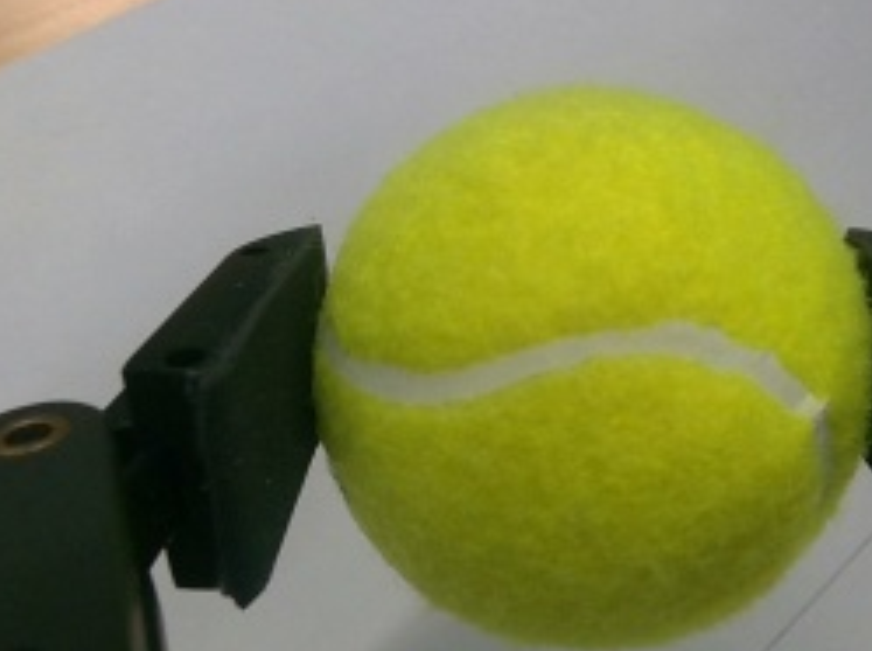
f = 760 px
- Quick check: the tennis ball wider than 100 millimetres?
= No.
